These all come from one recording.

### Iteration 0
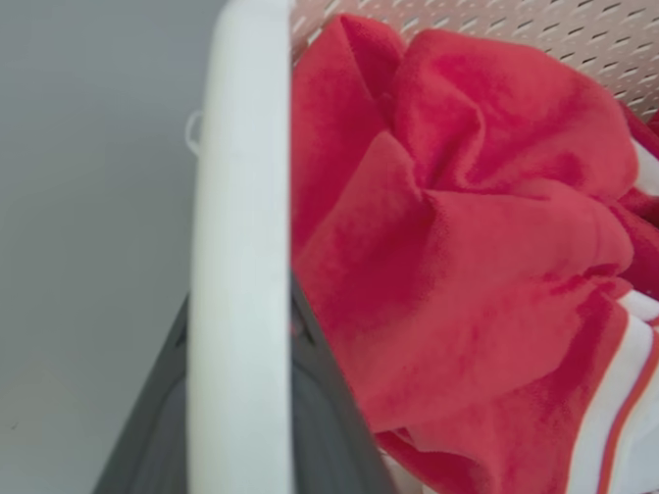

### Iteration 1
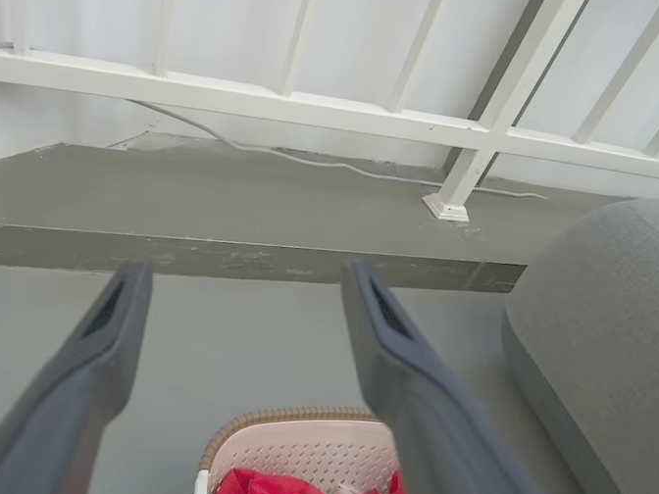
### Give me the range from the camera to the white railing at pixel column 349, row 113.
77 centimetres

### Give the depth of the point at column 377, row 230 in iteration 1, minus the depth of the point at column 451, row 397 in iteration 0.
72 centimetres

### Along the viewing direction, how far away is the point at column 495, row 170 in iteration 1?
117 centimetres

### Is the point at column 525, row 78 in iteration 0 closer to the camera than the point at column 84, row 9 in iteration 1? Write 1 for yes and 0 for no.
1

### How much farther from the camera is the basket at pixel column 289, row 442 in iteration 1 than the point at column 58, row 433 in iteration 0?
18 centimetres

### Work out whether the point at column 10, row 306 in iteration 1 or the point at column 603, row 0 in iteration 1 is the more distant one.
The point at column 603, row 0 in iteration 1

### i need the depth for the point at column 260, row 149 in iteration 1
95 centimetres

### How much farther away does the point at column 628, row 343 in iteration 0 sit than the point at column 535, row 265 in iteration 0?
2 centimetres

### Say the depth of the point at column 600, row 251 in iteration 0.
16 centimetres

